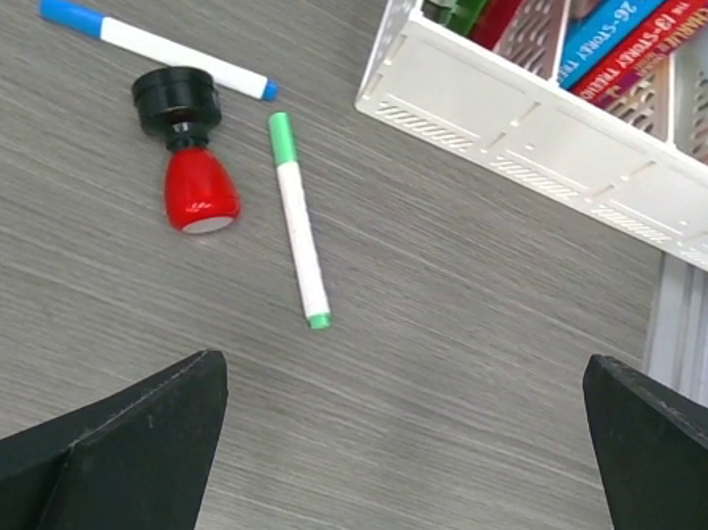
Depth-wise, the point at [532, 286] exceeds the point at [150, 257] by 6.6 cm.
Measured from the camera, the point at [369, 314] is 34.8 cm away.
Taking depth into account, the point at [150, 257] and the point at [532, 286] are 22.5 cm apart.
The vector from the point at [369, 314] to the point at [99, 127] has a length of 17.0 cm.
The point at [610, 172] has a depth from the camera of 36.4 cm.
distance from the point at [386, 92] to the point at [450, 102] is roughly 3.7 cm
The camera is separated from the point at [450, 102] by 35.1 cm.
